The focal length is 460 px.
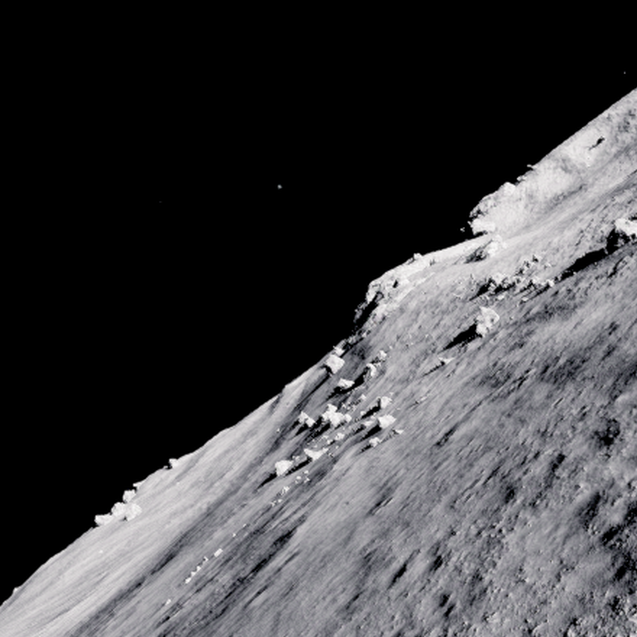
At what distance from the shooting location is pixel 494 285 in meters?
50.3

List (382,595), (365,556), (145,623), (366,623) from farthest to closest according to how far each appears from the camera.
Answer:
(145,623) → (365,556) → (382,595) → (366,623)

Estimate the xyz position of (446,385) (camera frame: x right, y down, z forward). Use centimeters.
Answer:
(716, 383, 2756)

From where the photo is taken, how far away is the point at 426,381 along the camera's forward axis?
110ft

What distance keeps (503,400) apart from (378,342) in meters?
54.5

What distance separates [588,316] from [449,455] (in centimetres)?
975

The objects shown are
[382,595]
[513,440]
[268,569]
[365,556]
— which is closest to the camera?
[382,595]

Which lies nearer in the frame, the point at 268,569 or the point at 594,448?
the point at 594,448

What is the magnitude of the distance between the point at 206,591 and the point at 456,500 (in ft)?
45.1

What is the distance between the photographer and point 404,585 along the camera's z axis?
9.68 meters

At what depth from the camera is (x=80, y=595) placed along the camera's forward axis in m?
56.3

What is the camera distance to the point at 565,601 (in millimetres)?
6632

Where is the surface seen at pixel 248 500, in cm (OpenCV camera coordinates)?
(-623, 1564, 4004)

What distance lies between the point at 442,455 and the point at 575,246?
33605mm

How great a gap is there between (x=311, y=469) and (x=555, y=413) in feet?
69.3

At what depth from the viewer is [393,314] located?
265 ft

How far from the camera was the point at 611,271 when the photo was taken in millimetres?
26029

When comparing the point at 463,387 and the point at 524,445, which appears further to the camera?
the point at 463,387

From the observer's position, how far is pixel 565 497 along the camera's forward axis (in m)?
9.00

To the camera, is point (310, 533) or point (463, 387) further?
point (463, 387)

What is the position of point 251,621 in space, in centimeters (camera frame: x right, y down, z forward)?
(-196, 854, 1322)

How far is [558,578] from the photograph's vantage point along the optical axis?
7.13 metres

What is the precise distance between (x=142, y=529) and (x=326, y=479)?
215 ft
